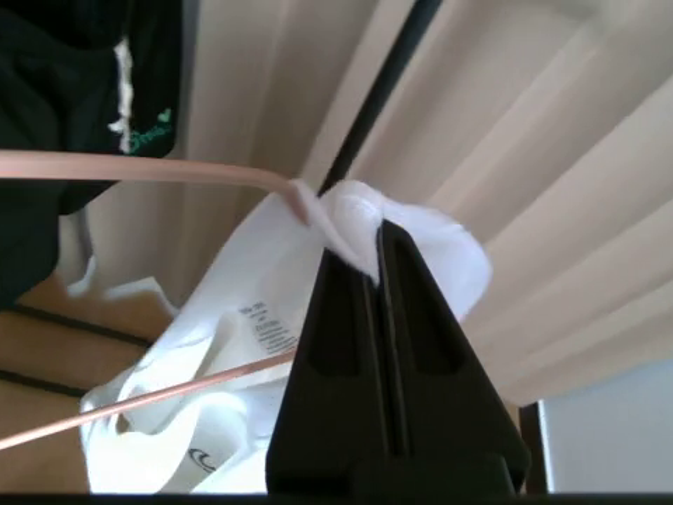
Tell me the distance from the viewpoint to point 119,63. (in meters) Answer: Approx. 0.453 meters
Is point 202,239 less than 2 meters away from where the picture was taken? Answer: Yes
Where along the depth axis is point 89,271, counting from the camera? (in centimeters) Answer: Approx. 114.1 centimeters
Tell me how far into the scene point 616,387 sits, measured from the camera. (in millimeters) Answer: Approx. 1197 millimeters
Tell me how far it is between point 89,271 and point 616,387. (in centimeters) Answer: Approx. 139.0 centimeters
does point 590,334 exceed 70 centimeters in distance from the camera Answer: Yes
